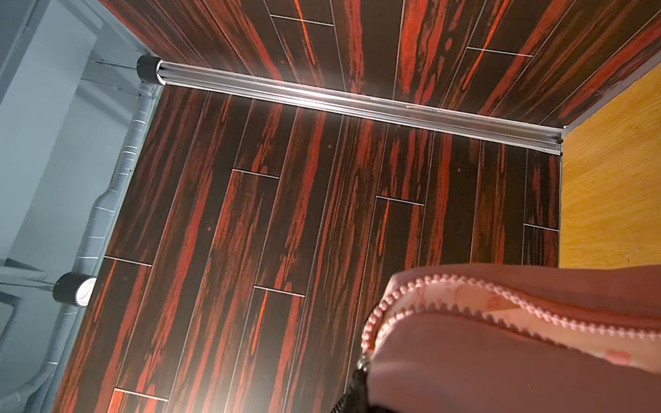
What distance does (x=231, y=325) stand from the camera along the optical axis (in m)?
0.712

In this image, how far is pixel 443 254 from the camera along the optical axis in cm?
69.0

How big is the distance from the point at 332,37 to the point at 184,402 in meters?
0.716

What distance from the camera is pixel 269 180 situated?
772 mm

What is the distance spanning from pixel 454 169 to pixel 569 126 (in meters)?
0.251

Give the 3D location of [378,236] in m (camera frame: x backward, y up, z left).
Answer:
(-0.715, -0.062, -0.110)

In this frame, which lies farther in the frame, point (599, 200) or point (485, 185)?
point (485, 185)

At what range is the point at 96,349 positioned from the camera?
73.4cm

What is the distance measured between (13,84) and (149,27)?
1.815 metres

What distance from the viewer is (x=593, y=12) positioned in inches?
15.70

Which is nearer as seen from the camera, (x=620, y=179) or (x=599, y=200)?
(x=620, y=179)

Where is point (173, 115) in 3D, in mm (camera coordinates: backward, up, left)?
(-836, 206, 370)

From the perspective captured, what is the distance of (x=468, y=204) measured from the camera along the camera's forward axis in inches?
27.82

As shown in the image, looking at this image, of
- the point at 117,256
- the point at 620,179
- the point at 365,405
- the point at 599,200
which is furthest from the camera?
the point at 117,256

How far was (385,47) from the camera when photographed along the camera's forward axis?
571 mm

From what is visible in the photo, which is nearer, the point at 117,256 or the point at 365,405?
the point at 365,405

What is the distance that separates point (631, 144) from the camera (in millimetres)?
442

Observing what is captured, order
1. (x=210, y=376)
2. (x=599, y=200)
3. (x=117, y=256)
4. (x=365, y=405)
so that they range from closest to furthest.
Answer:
(x=365, y=405) → (x=599, y=200) → (x=210, y=376) → (x=117, y=256)

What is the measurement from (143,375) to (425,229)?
2.111 ft

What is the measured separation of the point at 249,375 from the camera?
68.6 cm

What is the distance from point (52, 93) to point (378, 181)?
229.4cm

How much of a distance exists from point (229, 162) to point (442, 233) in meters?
0.514

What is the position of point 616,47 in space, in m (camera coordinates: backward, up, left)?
(-0.441, 0.227, -0.434)
